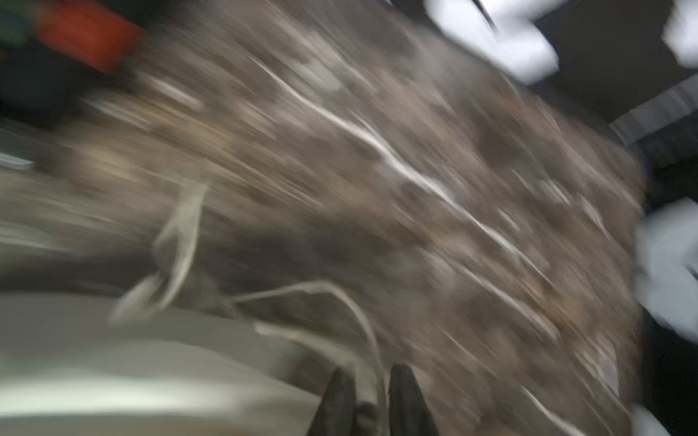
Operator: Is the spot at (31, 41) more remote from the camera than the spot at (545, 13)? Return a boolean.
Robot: false
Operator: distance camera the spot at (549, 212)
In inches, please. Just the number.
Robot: 11.1
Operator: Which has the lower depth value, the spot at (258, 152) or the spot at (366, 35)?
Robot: spot at (258, 152)
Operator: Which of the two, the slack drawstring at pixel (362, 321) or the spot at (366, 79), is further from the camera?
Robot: spot at (366, 79)
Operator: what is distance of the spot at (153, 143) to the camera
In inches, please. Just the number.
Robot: 8.3
